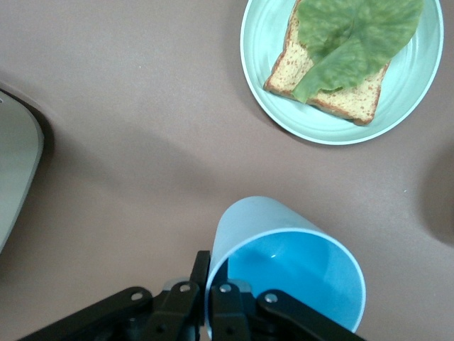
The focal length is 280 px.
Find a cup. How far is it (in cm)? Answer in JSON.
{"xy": [274, 250], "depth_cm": 20.9}
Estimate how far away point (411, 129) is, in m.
0.303
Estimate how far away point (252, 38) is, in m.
0.276
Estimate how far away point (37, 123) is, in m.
0.285
